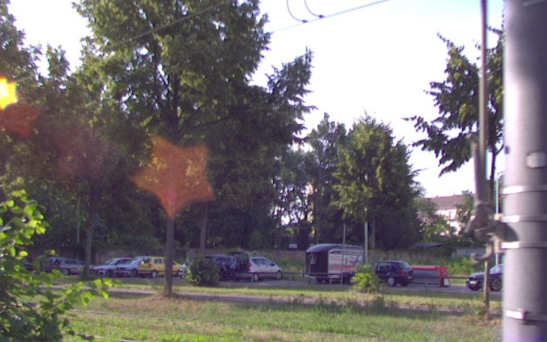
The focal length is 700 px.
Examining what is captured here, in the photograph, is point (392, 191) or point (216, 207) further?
point (216, 207)

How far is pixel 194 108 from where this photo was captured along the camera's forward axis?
19.8m

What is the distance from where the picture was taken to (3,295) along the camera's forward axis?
16.5 feet

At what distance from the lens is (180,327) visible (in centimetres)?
1407

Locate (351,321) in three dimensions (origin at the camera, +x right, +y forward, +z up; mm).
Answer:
(1620, 14438, -3067)

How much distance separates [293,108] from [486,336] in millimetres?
9184

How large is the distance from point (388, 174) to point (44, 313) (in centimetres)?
2335

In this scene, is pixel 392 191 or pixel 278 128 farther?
pixel 392 191

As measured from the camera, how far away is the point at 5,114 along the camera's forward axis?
28.6 m

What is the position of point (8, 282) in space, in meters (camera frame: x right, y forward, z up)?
(-2.05, 5.31, -0.84)

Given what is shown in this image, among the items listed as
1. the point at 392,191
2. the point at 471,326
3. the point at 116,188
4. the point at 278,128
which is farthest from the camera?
the point at 116,188

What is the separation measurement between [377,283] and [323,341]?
16.6 m

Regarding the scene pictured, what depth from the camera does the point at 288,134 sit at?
67.4 feet

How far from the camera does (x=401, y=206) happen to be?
90.8 feet

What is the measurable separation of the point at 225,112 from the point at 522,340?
12.6m

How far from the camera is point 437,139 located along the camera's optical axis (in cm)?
1443

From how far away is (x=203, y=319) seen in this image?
51.2 feet

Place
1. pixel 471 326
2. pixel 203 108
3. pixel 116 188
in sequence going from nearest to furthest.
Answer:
pixel 471 326
pixel 203 108
pixel 116 188

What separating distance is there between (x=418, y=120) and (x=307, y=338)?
4.96 m

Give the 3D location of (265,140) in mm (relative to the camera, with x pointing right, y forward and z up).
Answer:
(-221, 20111, 804)

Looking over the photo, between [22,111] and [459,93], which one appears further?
[22,111]

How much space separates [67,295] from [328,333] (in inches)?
326

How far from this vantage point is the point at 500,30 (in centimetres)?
273
